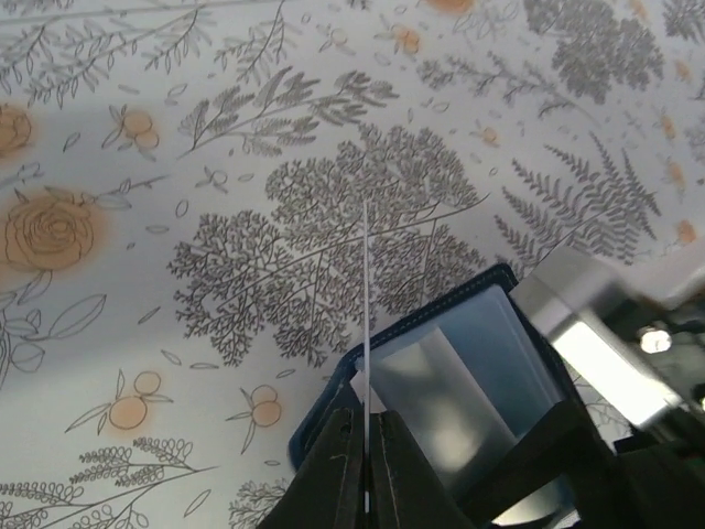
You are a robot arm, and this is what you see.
whether the spot at pixel x=458, y=105 is farther from the viewer than the spot at pixel x=414, y=390
Answer yes or no. Answer: Yes
whether the spot at pixel x=673, y=277 is farther from the viewer than the spot at pixel x=96, y=251
Answer yes or no. Answer: No
how far away is the spot at pixel x=68, y=245 from the camera in this shot
(Unit: centimeters) Answer: Approx. 16.6 cm
what depth is the spot at pixel x=513, y=477 at
(Unit: centimeters) Answer: Approx. 17.0 cm
